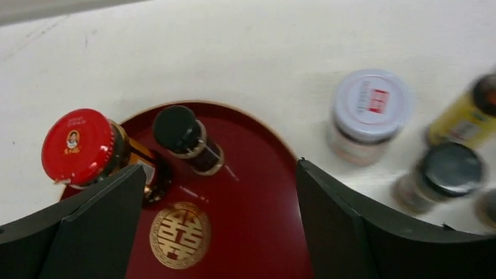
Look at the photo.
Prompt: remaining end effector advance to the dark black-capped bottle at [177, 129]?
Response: 10.2cm ahead.

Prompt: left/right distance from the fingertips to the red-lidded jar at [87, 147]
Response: 11.0cm to the left.

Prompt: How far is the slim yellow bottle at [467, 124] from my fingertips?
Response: About 22.6cm straight-line.

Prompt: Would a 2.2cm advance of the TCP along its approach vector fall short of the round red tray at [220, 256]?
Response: Yes

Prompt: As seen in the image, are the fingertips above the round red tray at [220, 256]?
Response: Yes.

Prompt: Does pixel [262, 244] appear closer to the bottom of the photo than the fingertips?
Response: Yes.

